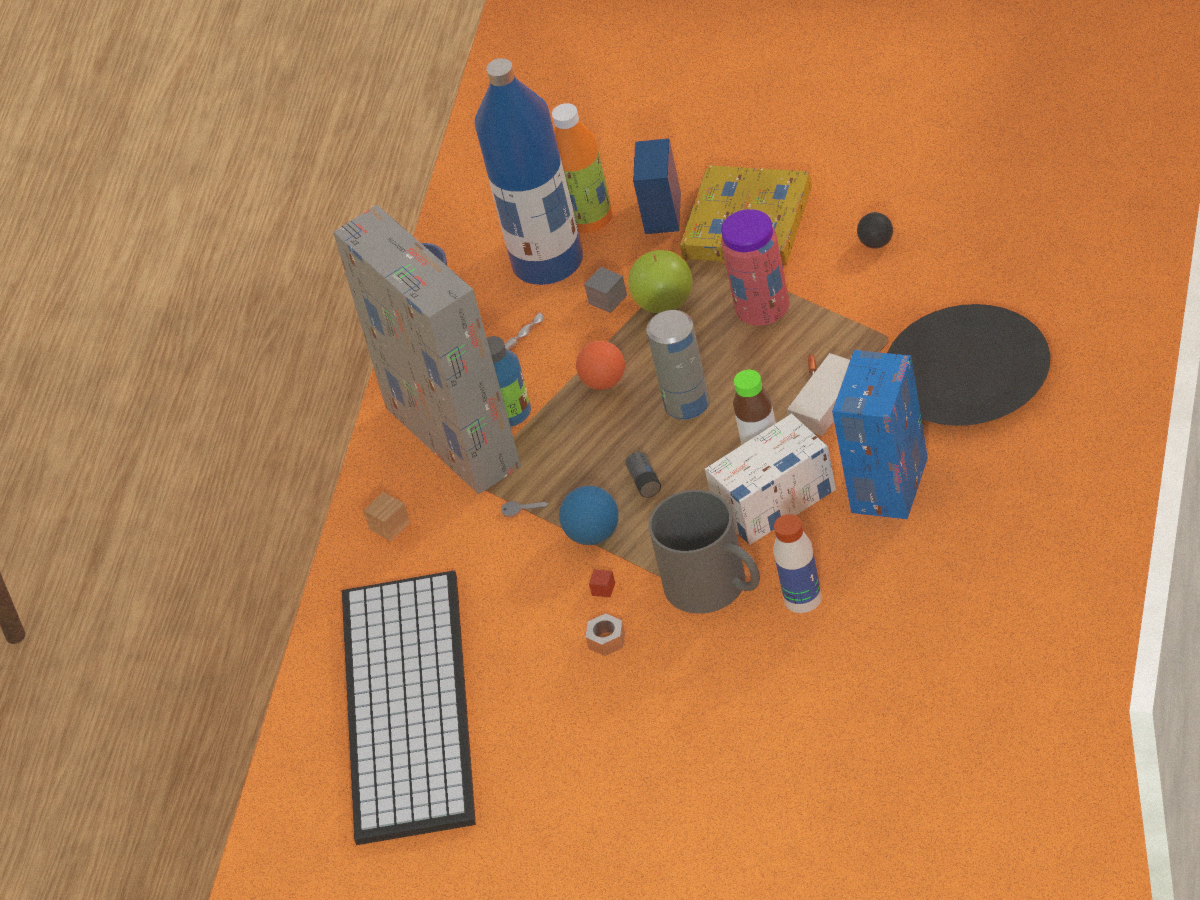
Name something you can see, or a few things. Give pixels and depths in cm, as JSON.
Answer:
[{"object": "bottle", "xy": [527, 179], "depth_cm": 489.5}, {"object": "plate", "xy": [974, 362], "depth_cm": 480.8}]

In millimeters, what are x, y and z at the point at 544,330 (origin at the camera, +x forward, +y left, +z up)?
(4967, 65, 141)

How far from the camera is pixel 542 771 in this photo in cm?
451.2

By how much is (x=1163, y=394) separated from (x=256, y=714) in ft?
4.766

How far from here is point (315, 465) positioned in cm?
589.2

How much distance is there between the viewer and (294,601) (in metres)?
5.724

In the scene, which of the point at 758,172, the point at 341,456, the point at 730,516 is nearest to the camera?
the point at 730,516

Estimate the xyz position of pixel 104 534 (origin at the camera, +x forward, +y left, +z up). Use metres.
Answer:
(5.870, 0.691, -0.118)

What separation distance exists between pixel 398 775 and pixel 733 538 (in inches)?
17.56

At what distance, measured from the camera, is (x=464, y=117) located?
5246 millimetres

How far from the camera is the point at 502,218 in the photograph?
4.964m

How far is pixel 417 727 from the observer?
456.1 centimetres

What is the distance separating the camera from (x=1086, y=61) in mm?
5124

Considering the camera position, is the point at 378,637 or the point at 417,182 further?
the point at 417,182

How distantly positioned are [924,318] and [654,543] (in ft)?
1.611

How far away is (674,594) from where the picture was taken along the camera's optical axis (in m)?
4.618

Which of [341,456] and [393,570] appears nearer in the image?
[393,570]

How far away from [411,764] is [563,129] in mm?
855
